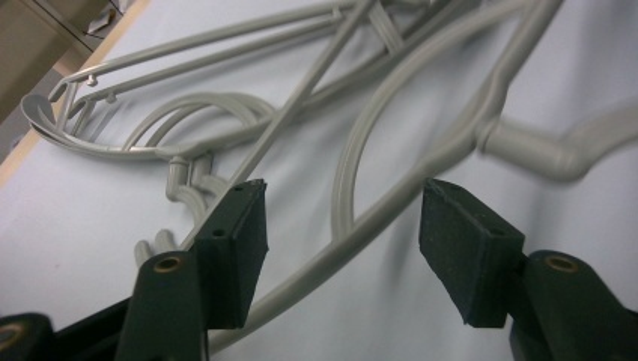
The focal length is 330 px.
[request] Would you say the spot at pixel (307, 203) lies more than 87 mm from where the camera is?
[reply] Yes.
[request] Using depth, how far is the spot at pixel (72, 212) from the spot at pixel (435, 297)?
[reply] Somewhere around 284 mm.
[request] Depth of the spot at pixel (56, 137) from the viewer?
[reply] I'd say 284 mm.
[request] What's the distance to the spot at pixel (232, 32) from the camera position?
[reply] Its depth is about 289 mm.
[request] Compare the depth of the spot at pixel (68, 154) and the spot at pixel (72, 212). Which is farther?
[reply] The spot at pixel (68, 154).
[request] The spot at pixel (42, 283) — depth?
[reply] It's 240 mm away.
[request] Please estimate how far the spot at pixel (68, 154) lies from the spot at pixel (232, 32).
[reply] They're about 199 mm apart.
